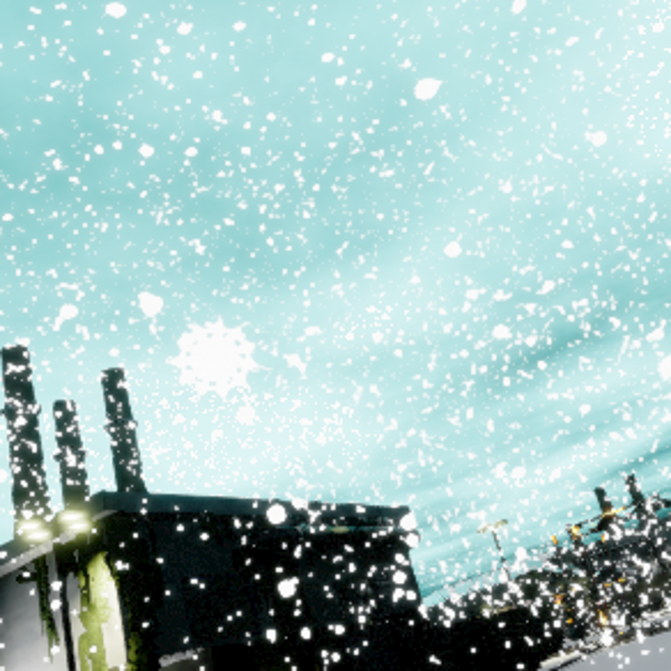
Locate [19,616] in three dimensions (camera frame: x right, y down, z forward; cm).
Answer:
(-1222, 1109, 2828)

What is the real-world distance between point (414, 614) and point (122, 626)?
19965mm

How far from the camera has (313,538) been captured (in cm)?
3314

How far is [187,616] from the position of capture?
27.5 m

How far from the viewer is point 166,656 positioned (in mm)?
25571

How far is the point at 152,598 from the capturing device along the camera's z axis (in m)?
26.3

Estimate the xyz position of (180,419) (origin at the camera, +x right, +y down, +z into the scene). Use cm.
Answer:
(-338, 195, 1614)

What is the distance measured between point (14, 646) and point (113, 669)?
639 centimetres

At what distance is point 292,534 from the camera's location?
105 ft

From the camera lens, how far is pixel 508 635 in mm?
31942

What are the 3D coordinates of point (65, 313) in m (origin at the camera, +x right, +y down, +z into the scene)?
(-1.96, -0.12, 5.41)

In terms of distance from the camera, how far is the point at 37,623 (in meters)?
27.6

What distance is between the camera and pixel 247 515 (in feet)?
103

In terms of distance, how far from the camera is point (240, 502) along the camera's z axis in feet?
102
